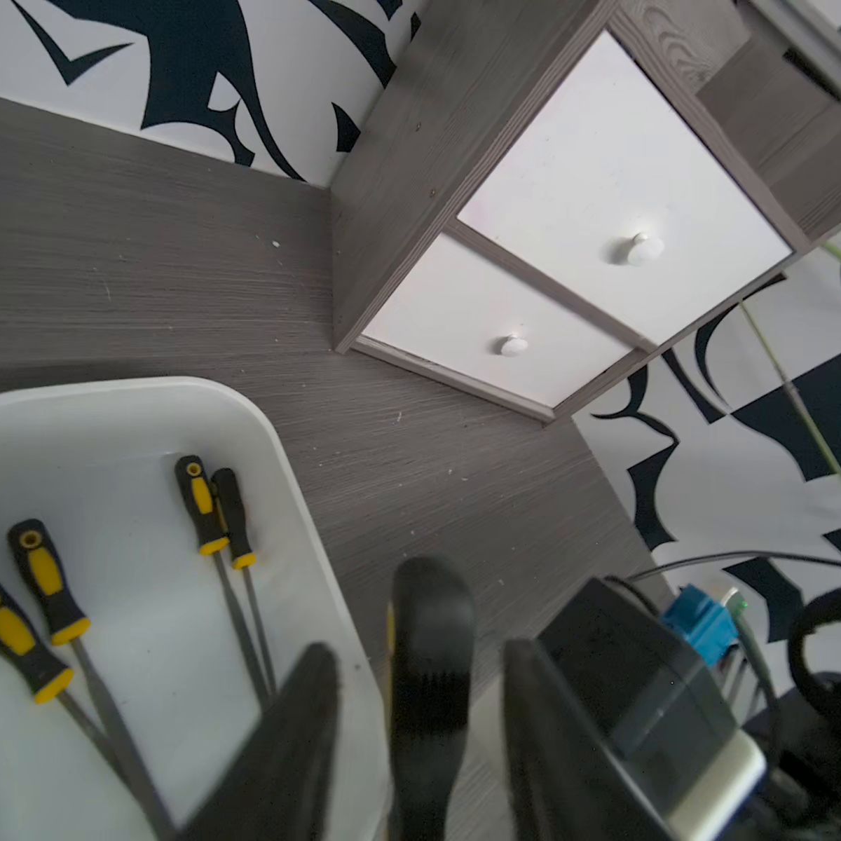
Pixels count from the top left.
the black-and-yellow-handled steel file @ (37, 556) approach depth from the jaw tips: 4.5 inches
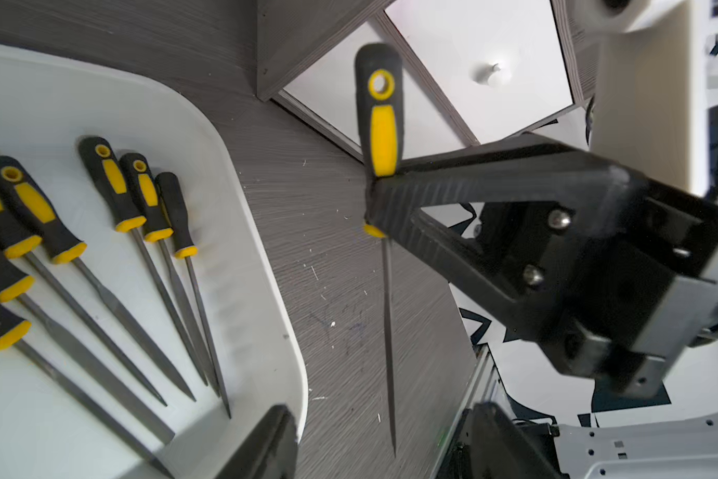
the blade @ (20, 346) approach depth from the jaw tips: 2.7 inches
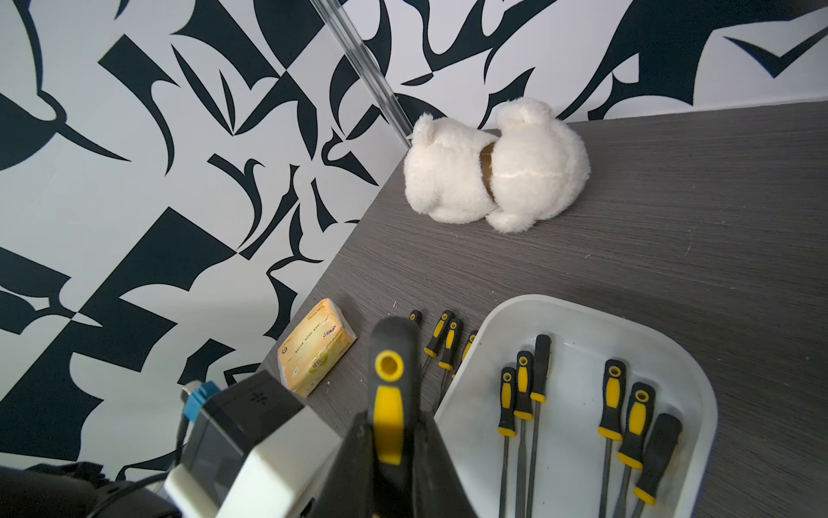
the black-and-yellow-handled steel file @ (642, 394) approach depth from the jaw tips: 4.2 inches
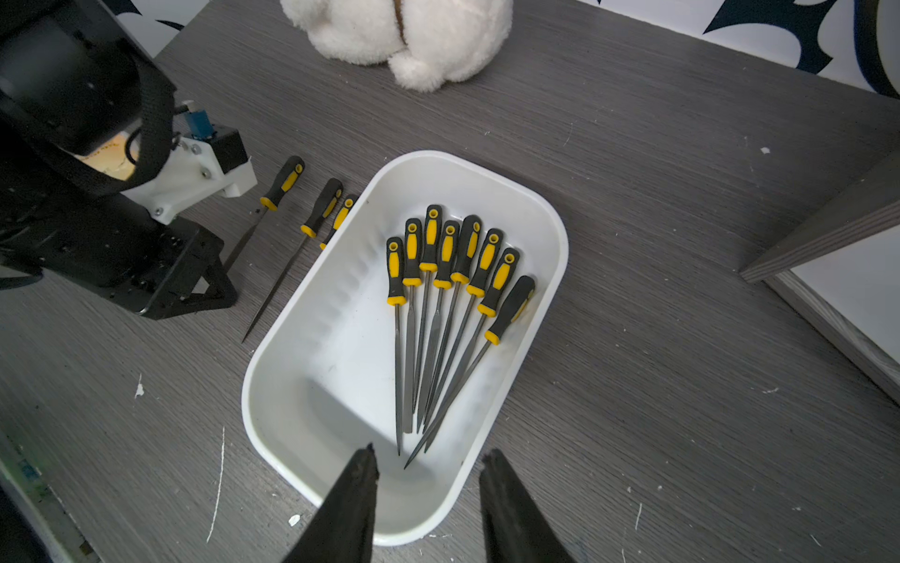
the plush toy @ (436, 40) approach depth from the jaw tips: 11.9 inches
